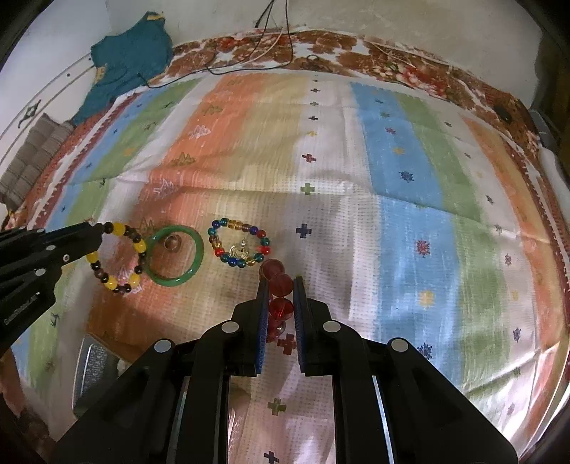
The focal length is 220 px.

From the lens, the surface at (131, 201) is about 25.7 cm away.
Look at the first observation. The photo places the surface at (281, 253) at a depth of 21.9 cm.
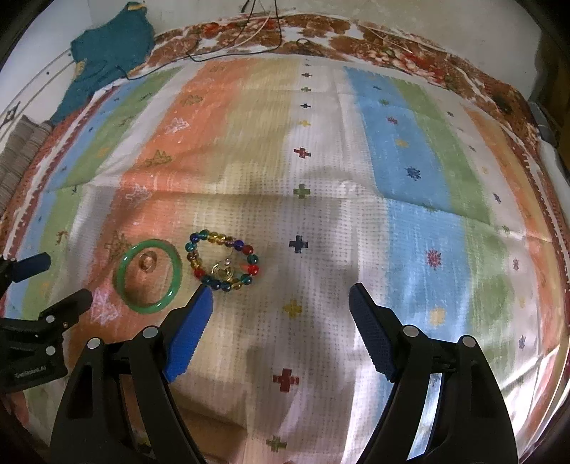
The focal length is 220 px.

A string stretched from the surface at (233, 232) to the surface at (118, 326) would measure 15.2 cm.
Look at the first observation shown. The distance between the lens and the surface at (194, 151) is 30.2 cm.
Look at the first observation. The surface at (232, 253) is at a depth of 22.1 cm.
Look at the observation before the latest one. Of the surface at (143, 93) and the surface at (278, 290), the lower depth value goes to the surface at (278, 290).
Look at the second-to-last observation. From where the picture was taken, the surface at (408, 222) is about 22.9 cm away.
